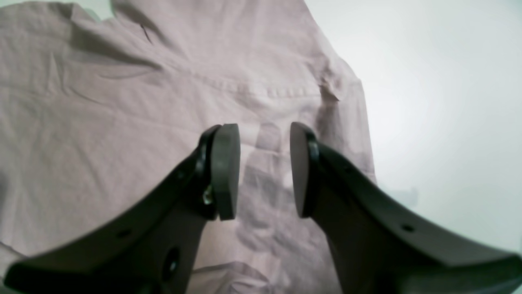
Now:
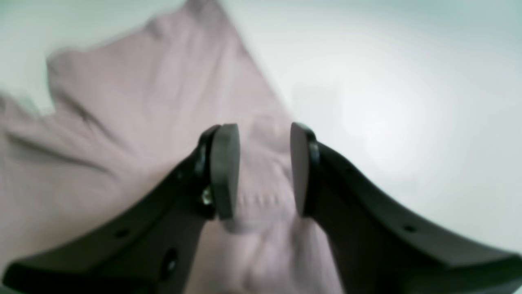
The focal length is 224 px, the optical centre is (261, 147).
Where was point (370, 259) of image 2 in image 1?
on the gripper
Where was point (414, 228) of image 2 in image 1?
on the gripper
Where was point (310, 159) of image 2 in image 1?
on the gripper
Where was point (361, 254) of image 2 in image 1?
on the gripper
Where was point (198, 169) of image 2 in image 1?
on the gripper
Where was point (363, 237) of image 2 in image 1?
on the gripper
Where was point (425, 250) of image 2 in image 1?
on the gripper
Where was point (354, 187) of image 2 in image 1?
on the gripper
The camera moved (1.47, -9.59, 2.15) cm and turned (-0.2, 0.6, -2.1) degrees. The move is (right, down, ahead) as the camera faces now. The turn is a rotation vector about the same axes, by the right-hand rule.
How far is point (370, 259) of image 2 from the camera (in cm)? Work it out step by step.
Same point in image 1: it moves with the camera, so can't triangulate
Depth ≈ 6.1 cm
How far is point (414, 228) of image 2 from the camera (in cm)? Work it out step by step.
Same point in image 1: it moves with the camera, so can't triangulate
Depth ≈ 5.3 cm
